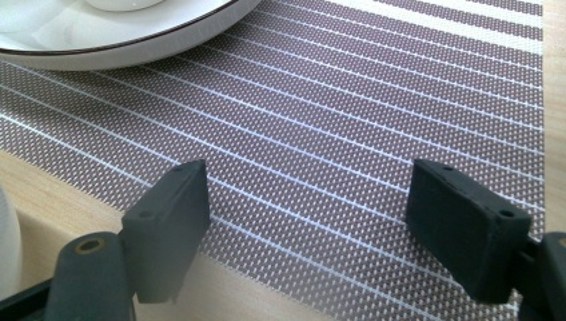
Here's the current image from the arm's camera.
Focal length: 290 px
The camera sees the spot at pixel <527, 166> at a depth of 11.4 cm.
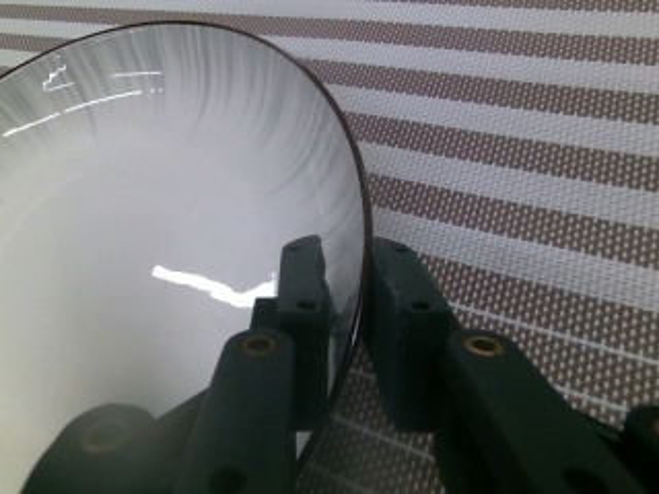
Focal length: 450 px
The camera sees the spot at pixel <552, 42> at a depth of 15.4 cm.
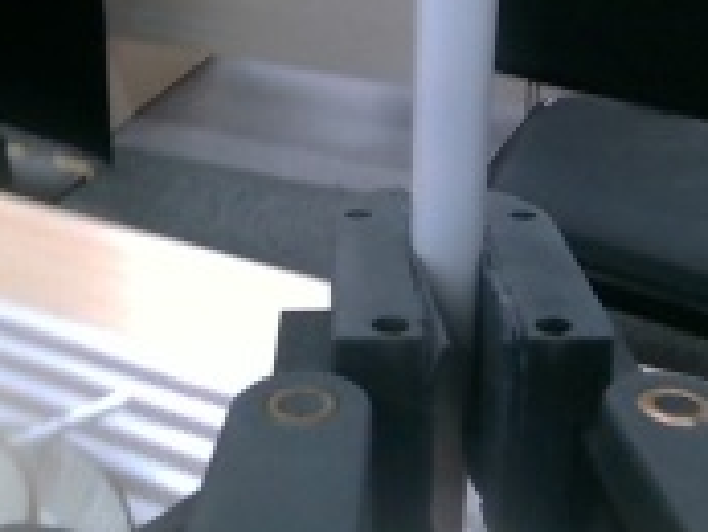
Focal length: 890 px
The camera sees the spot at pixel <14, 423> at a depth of 47.7 cm.
